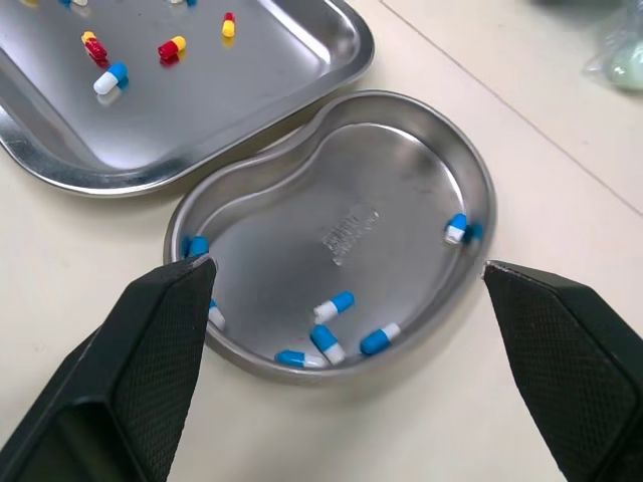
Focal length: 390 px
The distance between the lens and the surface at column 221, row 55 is 0.244 m.
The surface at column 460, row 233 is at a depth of 0.214 m.
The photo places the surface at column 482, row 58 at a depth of 0.307 m.
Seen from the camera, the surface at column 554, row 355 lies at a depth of 0.073 m.
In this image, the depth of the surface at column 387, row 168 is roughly 0.231 m.
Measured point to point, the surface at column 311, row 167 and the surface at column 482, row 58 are 0.191 m apart.
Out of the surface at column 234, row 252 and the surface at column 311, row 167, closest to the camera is the surface at column 234, row 252.
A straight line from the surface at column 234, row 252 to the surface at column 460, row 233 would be 0.121 m long.
